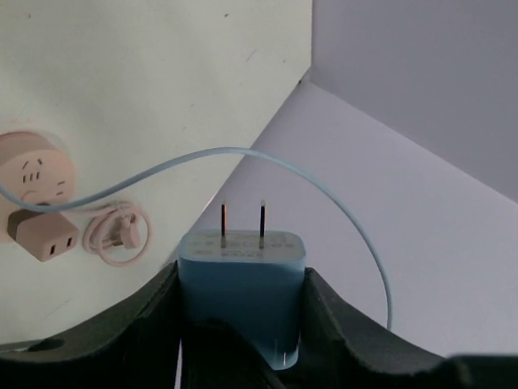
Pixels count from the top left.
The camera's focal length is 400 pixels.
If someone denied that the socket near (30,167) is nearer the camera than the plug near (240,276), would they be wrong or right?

Right.

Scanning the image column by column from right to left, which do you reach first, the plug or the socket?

The plug.

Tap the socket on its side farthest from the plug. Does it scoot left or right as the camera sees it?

Right.

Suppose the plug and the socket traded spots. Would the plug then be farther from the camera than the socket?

Yes.

